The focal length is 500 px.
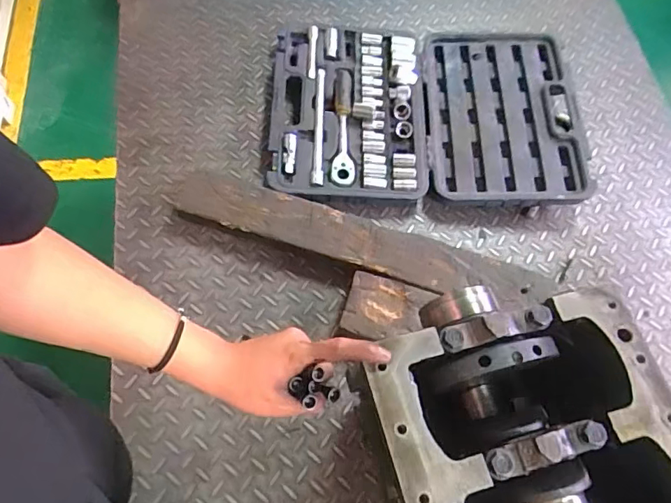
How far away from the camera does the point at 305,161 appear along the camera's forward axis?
2.917 feet

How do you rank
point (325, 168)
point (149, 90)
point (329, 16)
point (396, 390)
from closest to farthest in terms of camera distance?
1. point (396, 390)
2. point (325, 168)
3. point (149, 90)
4. point (329, 16)

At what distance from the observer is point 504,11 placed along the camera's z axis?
3.791 feet

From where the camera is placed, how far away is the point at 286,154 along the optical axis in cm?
88.8

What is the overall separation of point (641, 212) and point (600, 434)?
0.630m

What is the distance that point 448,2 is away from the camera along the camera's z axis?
1.146 meters

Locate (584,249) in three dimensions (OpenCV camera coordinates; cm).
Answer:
(43.7, -0.3, 88.4)

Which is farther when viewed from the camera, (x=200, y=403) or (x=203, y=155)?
(x=203, y=155)

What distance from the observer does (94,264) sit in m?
0.431

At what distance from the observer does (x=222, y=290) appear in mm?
807

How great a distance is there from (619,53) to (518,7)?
0.244 meters

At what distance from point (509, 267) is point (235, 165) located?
0.516 m

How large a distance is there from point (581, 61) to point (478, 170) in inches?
15.29

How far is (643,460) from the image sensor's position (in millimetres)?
516

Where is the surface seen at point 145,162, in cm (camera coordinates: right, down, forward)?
(-34.2, -16.0, 90.5)

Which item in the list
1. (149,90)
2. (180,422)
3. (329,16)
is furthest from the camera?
(329,16)

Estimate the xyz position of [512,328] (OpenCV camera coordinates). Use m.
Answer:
(0.169, 0.074, 0.480)

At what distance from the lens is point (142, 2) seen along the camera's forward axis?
1096mm

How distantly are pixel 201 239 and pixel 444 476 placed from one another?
57.7cm

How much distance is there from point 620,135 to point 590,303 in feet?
2.159

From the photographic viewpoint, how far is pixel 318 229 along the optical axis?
821 millimetres

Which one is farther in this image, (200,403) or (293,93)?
(293,93)
